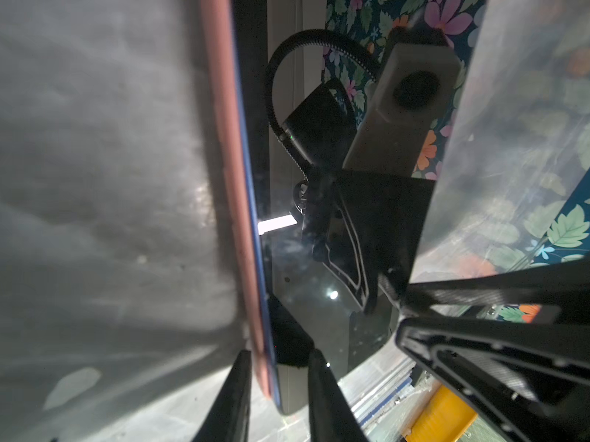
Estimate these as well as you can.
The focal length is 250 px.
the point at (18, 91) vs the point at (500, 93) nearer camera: point at (18, 91)
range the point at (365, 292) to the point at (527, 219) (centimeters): 32.5
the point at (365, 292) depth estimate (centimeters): 10.3
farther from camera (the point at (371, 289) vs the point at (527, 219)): point at (527, 219)
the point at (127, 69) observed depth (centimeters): 4.0
